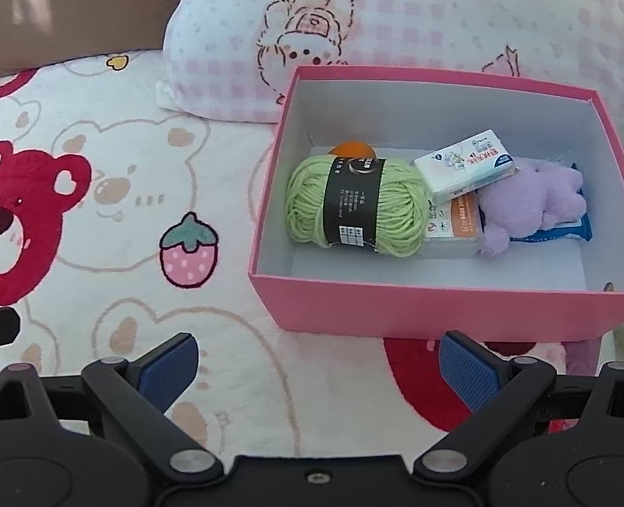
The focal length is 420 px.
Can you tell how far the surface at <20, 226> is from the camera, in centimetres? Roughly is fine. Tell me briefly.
The surface at <20, 226> sits about 42 cm away.
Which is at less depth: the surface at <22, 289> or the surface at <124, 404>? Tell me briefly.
The surface at <124, 404> is in front.
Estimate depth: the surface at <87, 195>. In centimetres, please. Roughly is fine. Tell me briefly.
Somewhere near 44 cm.
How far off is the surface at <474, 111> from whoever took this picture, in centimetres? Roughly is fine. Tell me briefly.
36 cm.
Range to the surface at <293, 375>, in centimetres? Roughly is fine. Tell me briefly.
Looks like 33 cm.
